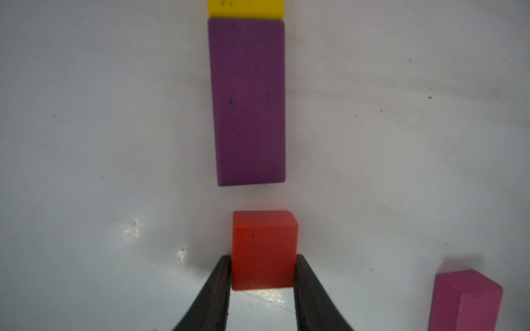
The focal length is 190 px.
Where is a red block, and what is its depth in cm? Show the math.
Pixel: (265, 231)
Edge pixels: (232, 250), (296, 250)
Span in the image = 296 - 232 = 64 px
Physical span ≈ 2.8 cm
Depth = focal length · physical span / span in the image = 190 · 2.8 / 64 = 8.3 cm
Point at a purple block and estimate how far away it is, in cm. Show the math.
Pixel: (247, 43)
Edge pixels: (212, 102), (285, 98)
Span in the image = √((285 - 212)² + (102 - 98)²) = 73 px
Physical span ≈ 2.8 cm
Depth = focal length · physical span / span in the image = 190 · 2.8 / 73 = 7.3 cm
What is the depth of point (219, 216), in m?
0.092
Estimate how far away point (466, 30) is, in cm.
9.1
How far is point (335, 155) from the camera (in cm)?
9.4
